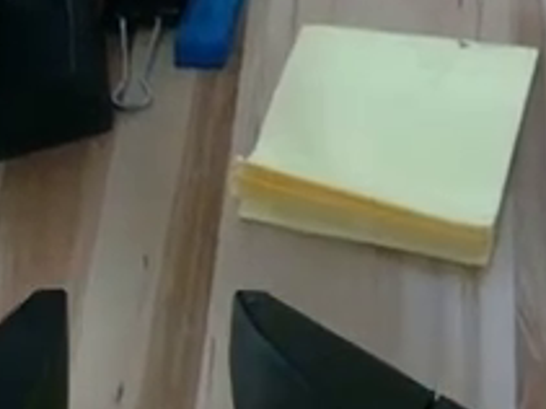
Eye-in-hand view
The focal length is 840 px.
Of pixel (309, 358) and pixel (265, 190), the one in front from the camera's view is pixel (309, 358).
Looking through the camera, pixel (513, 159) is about 27.7 cm away.
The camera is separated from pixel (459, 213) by 25.6 cm.
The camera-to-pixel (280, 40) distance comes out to 31.3 cm.
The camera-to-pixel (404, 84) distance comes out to 29.1 cm.
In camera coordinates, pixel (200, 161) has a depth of 29.6 cm.
